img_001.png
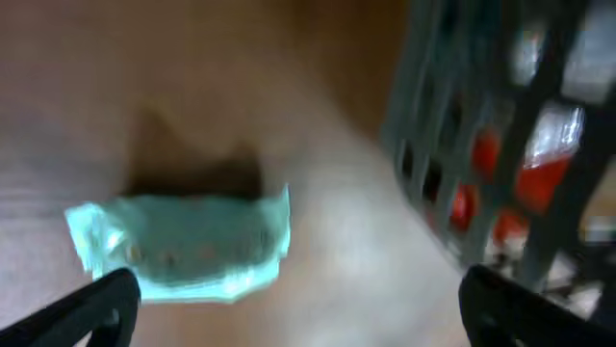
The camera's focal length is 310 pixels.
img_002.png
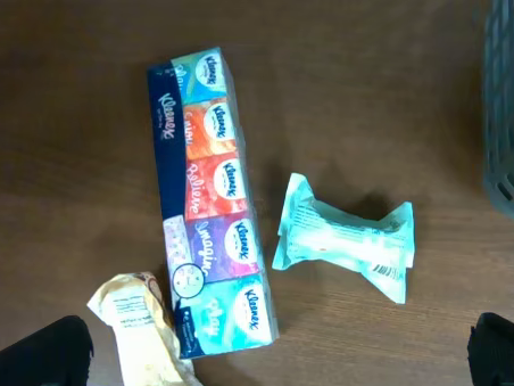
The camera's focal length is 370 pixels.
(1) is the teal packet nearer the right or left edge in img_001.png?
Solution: left
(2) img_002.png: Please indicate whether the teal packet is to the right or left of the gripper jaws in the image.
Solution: right
